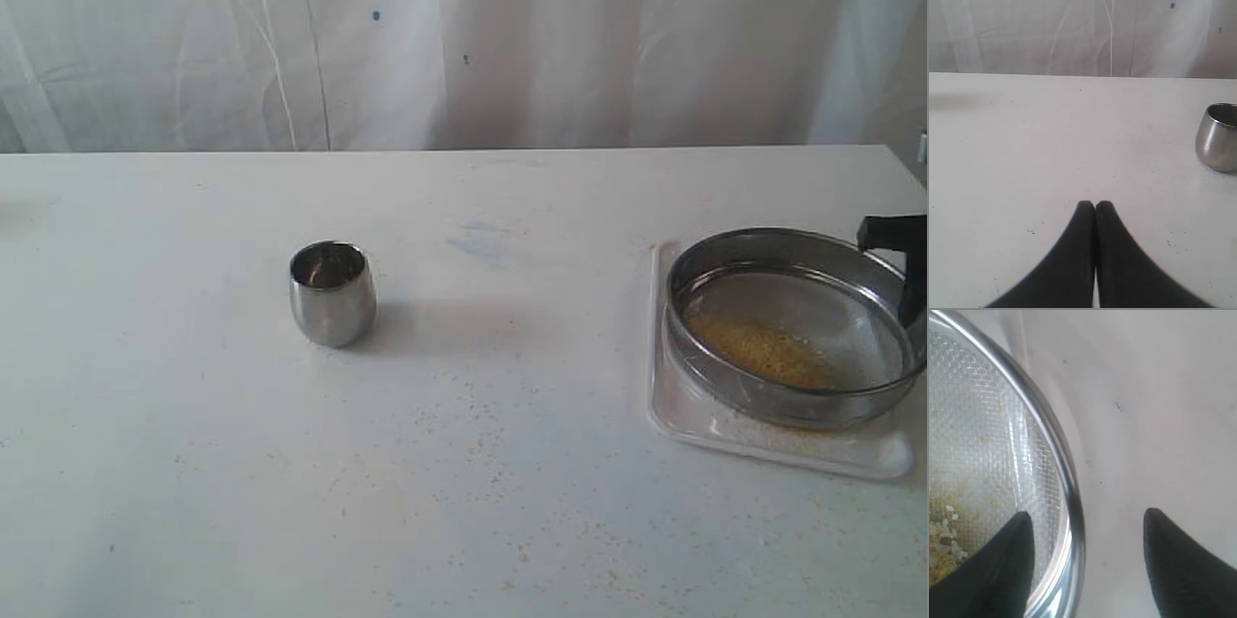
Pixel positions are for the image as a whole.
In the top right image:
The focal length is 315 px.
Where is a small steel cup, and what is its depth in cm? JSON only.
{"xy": [1228, 136], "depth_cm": 39.6}
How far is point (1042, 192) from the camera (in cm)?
38.1
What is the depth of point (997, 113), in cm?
55.9
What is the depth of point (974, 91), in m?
0.64
